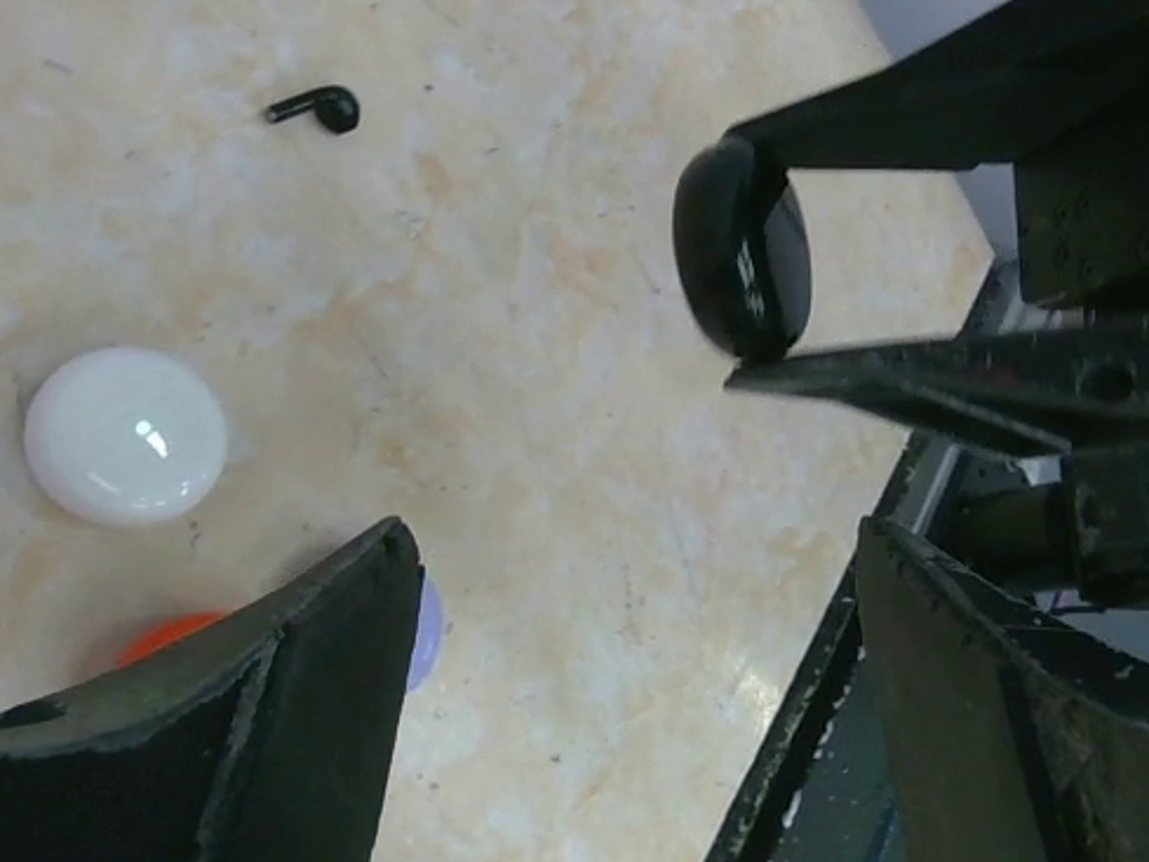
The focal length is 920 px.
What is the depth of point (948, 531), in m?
0.551
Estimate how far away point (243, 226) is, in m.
0.296
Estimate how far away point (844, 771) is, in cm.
43.9
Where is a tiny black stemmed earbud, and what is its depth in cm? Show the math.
Pixel: (332, 104)
Endpoints: (269, 110), (358, 110)
Size in the image = 358 - 269 = 89 px
Physical size ≈ 3.0 cm
Distance from the camera = focal length · physical size / size in the image = 920 · 3.0 / 89 = 31.0 cm
